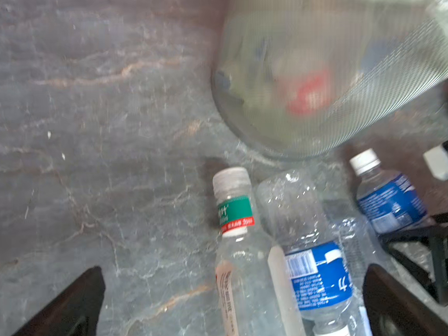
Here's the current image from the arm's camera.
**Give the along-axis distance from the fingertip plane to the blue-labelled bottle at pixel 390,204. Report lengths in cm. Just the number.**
17.1

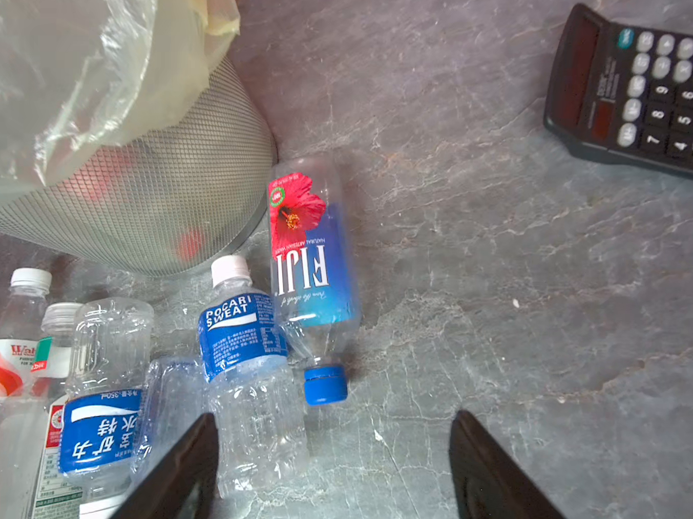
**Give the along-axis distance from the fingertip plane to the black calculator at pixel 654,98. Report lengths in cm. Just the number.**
22.0

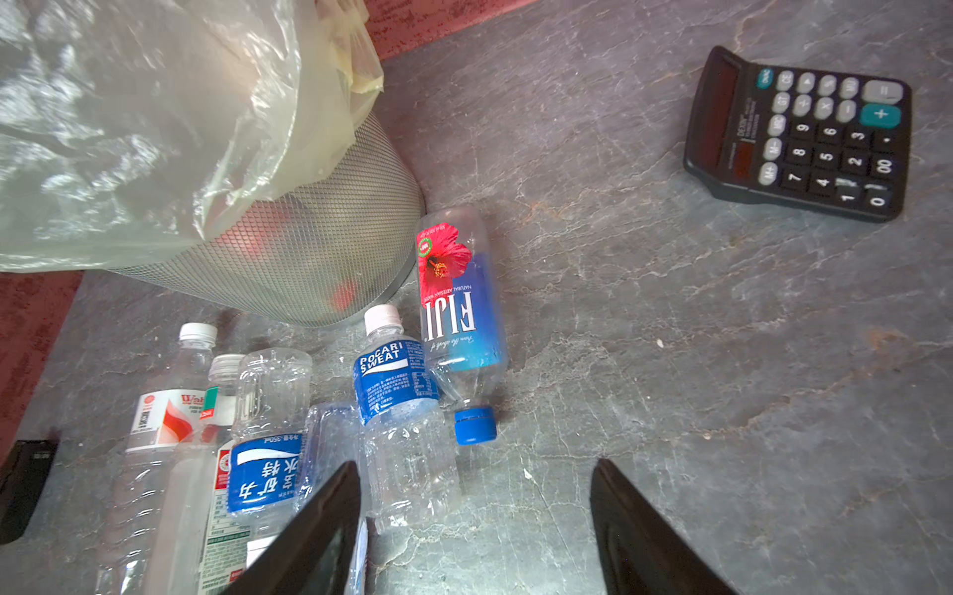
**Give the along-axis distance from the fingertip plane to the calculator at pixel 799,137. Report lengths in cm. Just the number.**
21.8

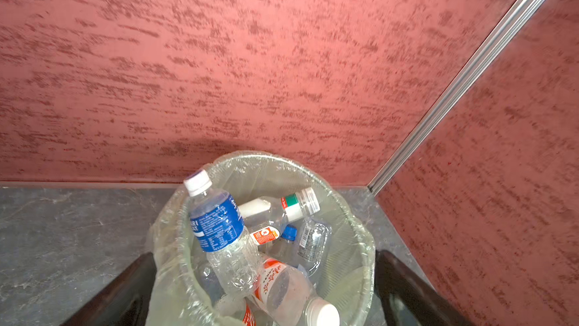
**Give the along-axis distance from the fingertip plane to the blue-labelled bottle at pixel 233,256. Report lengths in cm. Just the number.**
12.5

